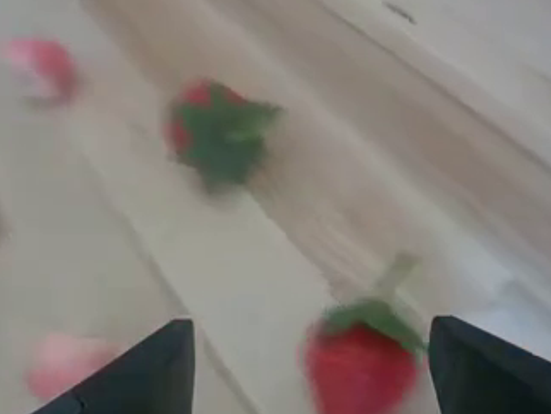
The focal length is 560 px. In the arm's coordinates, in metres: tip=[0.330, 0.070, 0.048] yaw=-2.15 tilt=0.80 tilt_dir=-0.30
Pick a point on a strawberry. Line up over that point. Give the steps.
Strawberry: pixel (361, 366)
Where the gripper would land: (348, 376)
Error right in the picture ≈ 0.005 m
Error up in the picture ≈ 0.002 m
Picture right, in the arm's axes = (cos(yaw), sin(yaw)) = (cos(-2.15), sin(-2.15)) = (-0.547, -0.837)
Picture up, in the arm's axes = (-sin(yaw), cos(yaw)) = (0.837, -0.547)
Move = error right * picture right + error up * picture up = 0.005 * (-0.547, -0.837) + 0.002 * (0.837, -0.547) = (-0.001, -0.005) m
Goal = tip + move = (0.330, 0.070) + (-0.001, -0.005) = (0.329, 0.065) m
Distance to move = sqrt((-0.001)^2 + (-0.005)^2) = 0.005 m
Lined up before the move (within 0.02 m)? 0.005 < 0.02, so yes
